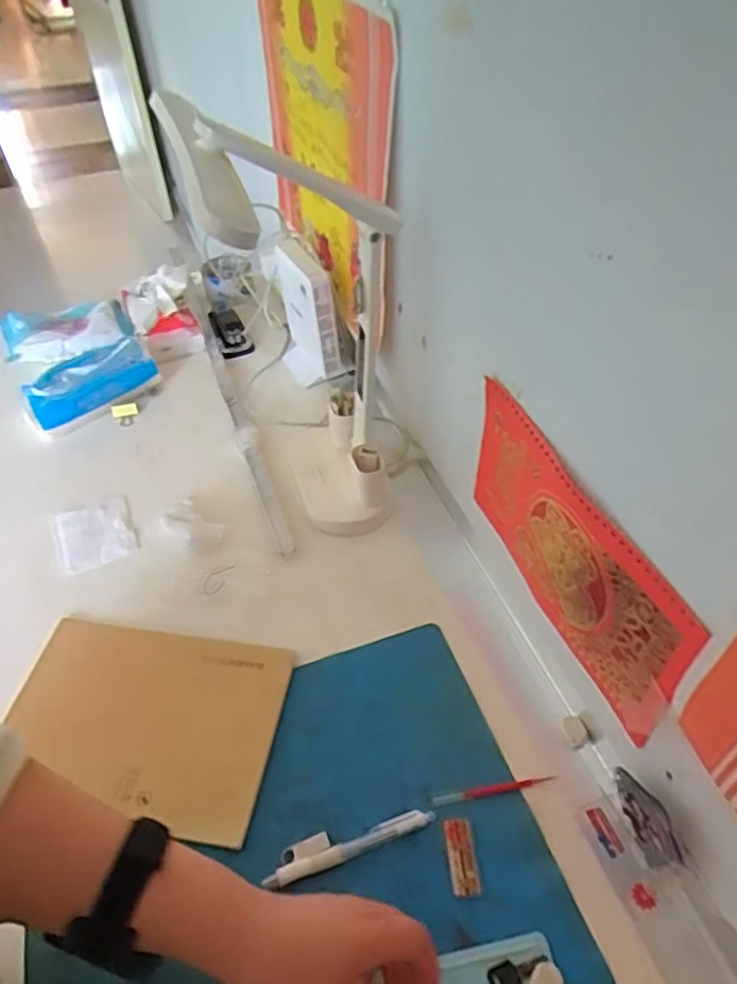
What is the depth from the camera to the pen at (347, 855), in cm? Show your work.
Opposite edges: (262, 886), (433, 813)
Actual size parallel to the image plane ≈ 14.9 cm
Apparent size = √((433 − 262)² + (886 − 813)²) = 186 px
Focal length ≈ 660 px
Depth = focal length × actual size ÷ apparent size = 660 × 14.9 ÷ 186 = 52.9 cm
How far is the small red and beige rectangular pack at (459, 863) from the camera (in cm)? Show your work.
Opposite edges: (455, 818), (468, 898)
Actual size parallel to the image plane ≈ 6.3 cm
Apparent size = √((468 − 455)² + (898 − 818)²) = 81 px
Depth = focal length × actual size ÷ apparent size = 660 × 6.3 ÷ 81 = 51.3 cm
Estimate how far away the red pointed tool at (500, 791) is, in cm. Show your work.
Opposite edges: (431, 803), (554, 776)
Actual size parallel to the image plane ≈ 10.5 cm
Apparent size = √((554 − 431)² + (803 − 776)²) = 126 px
Depth = focal length × actual size ÷ apparent size = 660 × 10.5 ÷ 126 = 55.0 cm
